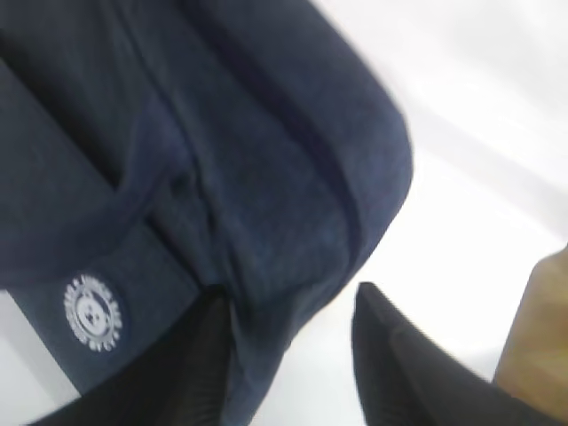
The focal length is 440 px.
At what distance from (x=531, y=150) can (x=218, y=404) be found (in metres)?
0.461

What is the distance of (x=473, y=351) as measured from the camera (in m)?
0.343

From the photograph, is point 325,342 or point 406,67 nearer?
point 325,342

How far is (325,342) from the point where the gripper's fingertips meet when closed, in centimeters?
20.7

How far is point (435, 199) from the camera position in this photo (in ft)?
1.307

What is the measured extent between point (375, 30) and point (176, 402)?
0.475m

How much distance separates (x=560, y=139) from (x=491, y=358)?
27.2cm

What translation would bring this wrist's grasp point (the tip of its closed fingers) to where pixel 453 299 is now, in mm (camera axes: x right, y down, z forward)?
(135, 47, 239)

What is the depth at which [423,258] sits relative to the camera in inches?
14.46

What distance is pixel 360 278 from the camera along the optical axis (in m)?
0.342

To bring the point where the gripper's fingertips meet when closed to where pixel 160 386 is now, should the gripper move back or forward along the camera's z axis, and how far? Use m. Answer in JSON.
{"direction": "back", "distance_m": 0.049}

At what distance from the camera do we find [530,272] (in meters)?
0.392

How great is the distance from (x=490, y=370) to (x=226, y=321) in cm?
30.9

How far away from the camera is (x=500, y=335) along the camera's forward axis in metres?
0.356

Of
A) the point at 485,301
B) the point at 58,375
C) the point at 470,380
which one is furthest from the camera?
the point at 485,301

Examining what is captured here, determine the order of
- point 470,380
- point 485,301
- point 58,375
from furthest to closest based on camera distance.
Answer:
point 485,301 → point 58,375 → point 470,380

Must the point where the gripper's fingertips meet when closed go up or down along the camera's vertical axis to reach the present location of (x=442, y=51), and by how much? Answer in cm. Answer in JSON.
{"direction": "up", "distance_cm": 19.9}

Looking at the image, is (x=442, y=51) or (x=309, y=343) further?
(x=442, y=51)

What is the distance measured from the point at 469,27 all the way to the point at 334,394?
446 mm

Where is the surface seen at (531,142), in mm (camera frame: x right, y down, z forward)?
(261, -59, 466)

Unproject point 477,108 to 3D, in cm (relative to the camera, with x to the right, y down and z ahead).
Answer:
(20.5, -9.5, 46.6)

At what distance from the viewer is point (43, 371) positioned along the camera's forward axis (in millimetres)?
261

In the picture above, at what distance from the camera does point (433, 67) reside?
475mm

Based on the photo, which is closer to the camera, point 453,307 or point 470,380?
point 470,380

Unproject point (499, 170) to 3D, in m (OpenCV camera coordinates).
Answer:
(0.213, -0.027, 0.436)

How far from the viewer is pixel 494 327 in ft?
1.175

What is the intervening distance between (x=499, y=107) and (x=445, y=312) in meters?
0.249
